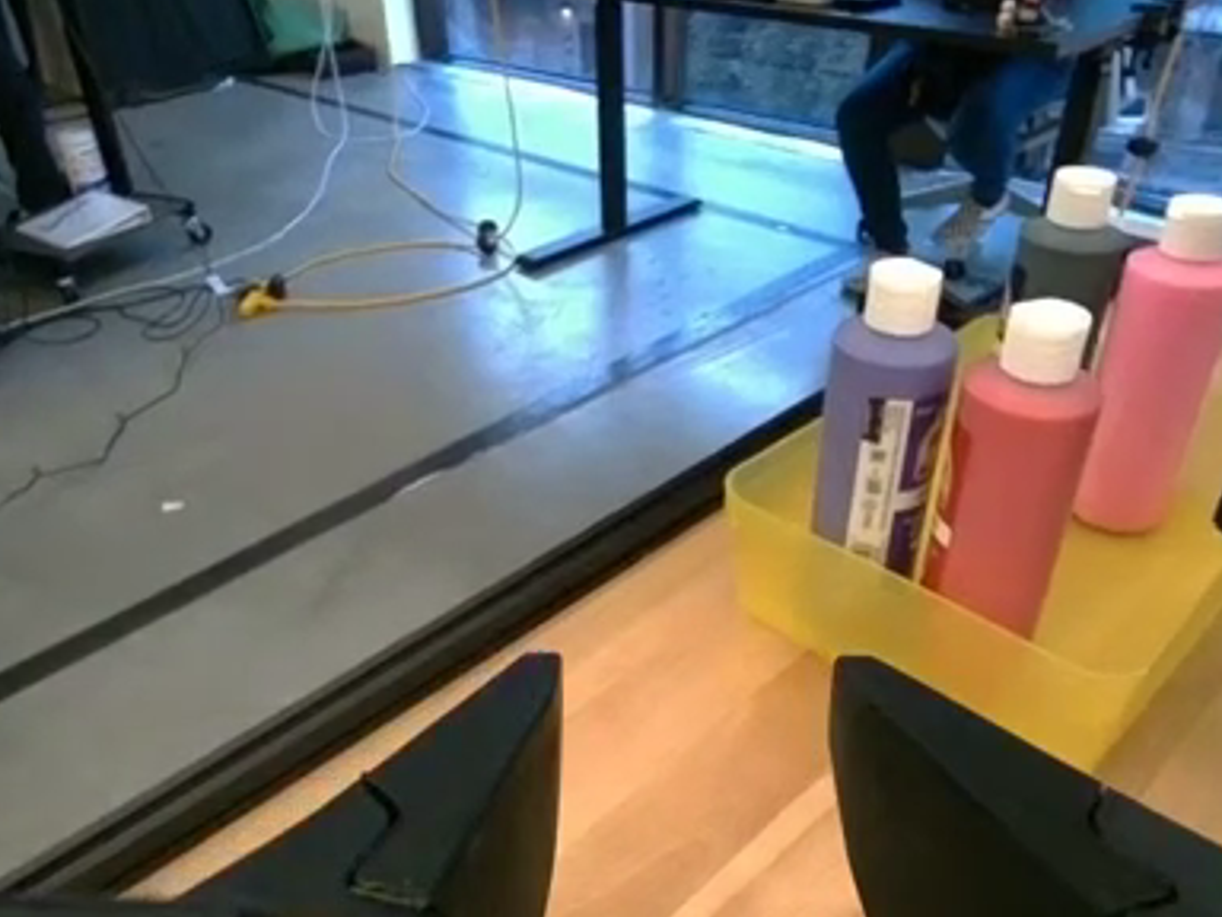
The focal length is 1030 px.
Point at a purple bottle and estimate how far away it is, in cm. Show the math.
Pixel: (895, 348)
Endpoints: (827, 403), (940, 422)
Apparent span = sqrt((940 - 827)^2 + (422 - 403)^2) = 115 px
True span ≈ 4.4 cm
Depth = focal length * true span / apparent span = 1030 * 4.4 / 115 = 39.4 cm
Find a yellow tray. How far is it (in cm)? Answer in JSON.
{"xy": [1144, 590], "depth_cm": 48.8}
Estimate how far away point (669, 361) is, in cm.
252.7
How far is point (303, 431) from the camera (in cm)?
228.4
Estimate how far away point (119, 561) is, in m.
1.912
